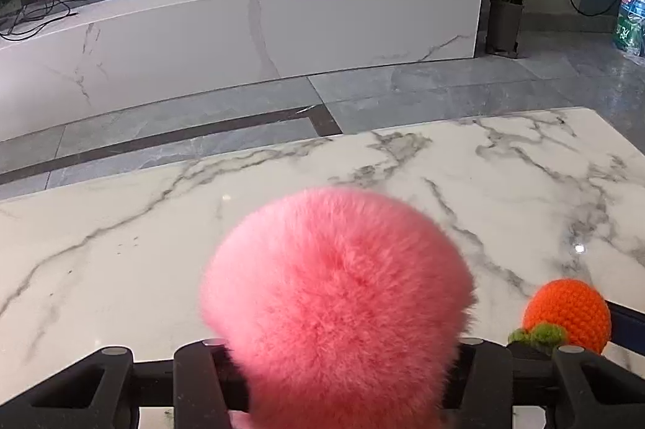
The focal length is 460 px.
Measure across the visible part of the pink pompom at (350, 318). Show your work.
Real size ≈ 6.4 cm
Opposite edges: (203, 318), (468, 318)
Apparent size = 468 - 203 = 265 px
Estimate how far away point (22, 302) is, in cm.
27.1
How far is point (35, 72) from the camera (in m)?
1.091
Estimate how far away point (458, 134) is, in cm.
43.1
